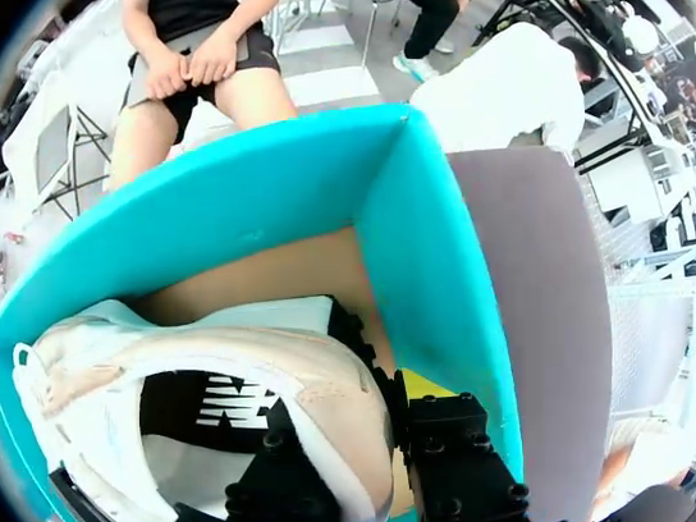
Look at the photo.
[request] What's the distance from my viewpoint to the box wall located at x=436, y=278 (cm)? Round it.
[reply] Maybe 9 cm.
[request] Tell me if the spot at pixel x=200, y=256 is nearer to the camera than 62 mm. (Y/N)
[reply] N.
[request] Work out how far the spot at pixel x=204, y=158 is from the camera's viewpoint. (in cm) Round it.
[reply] Maybe 7 cm.
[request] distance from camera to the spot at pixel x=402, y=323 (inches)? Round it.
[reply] Estimated at 6 in.
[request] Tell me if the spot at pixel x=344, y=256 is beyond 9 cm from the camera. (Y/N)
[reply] Y.
